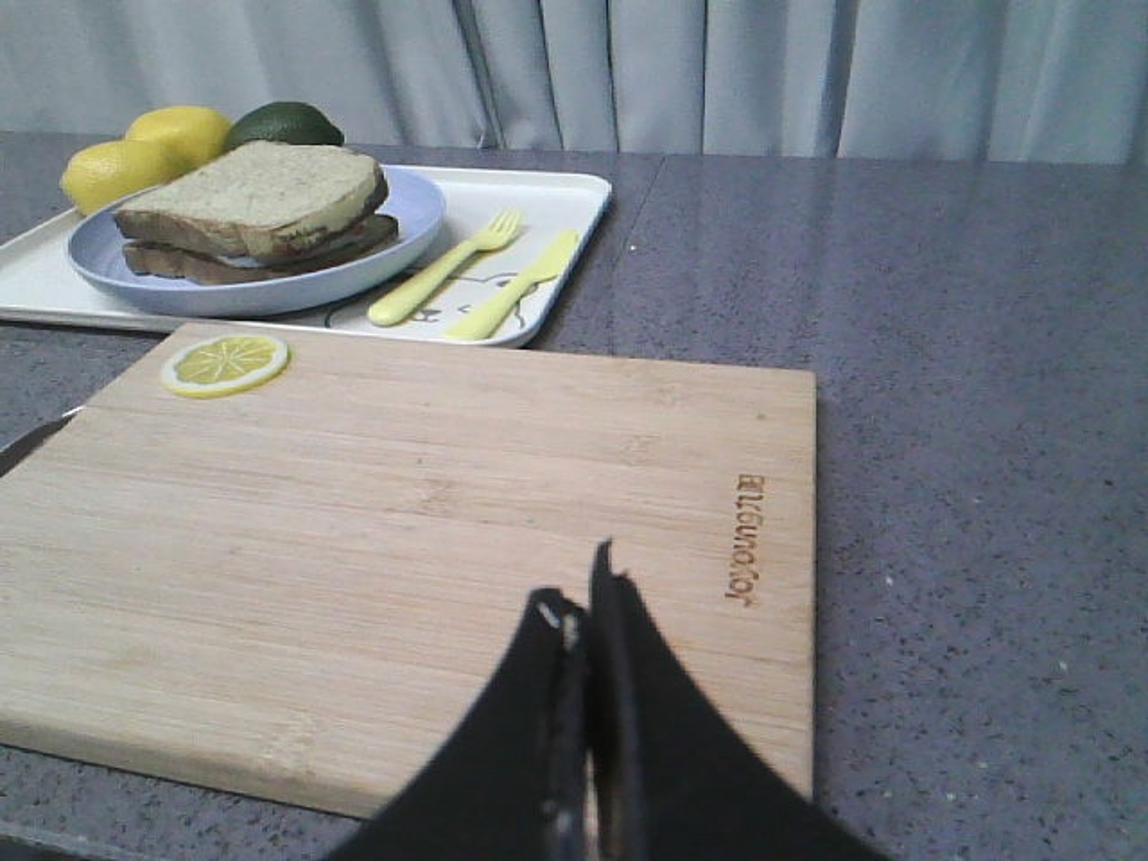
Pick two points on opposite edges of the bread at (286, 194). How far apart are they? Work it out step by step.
Real size ≈ 12.0 cm
Edges: (177, 246), (368, 156)
Size in pixels = √((368 - 177)² + (246 - 156)²) = 211 px
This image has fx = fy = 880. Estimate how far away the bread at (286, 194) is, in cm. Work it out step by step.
Distance from the camera = focal length × real size / size in pixels = 880 × 12.0 / 211 = 50.0 cm
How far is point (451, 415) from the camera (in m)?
0.389
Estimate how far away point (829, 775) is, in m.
0.254
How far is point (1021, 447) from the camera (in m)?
0.381
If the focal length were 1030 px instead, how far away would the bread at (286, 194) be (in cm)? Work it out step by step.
Distance from the camera = focal length × real size / size in pixels = 1030 × 12.0 / 211 = 58.6 cm
